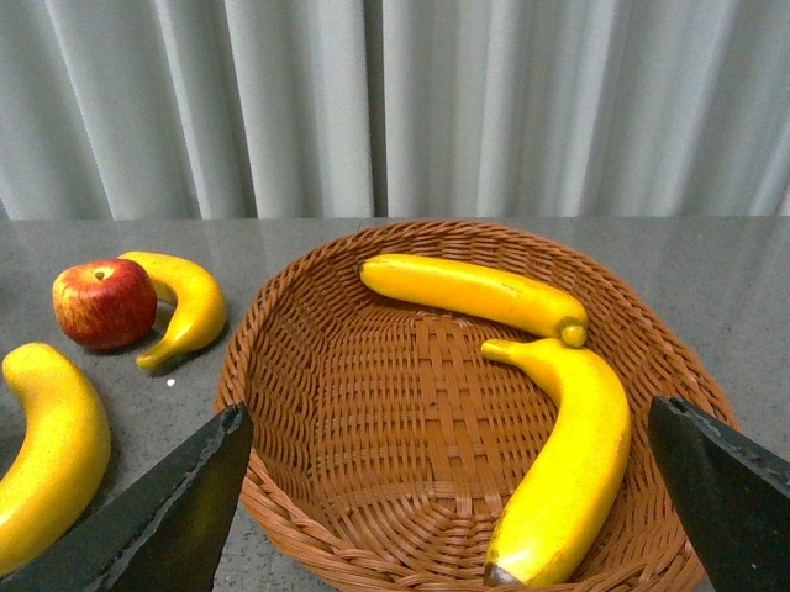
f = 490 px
The distance between the lens and the basket at (396,444) is 28.6 centimeters.
The streaked apple at (105,296) lies ahead of the gripper tips, along the gripper axis, by 23.4 centimeters.
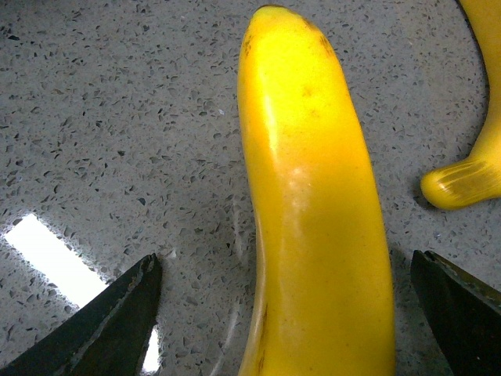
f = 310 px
The distance between the lens and the banana at (322,315) is 7.4 centimeters.
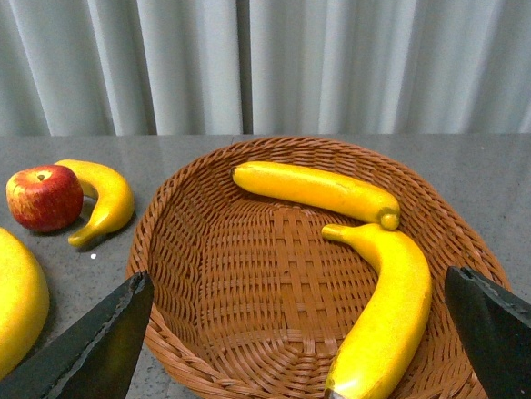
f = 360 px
The distance between the lens and the streaked apple at (43,194) is 35.6 centimeters.
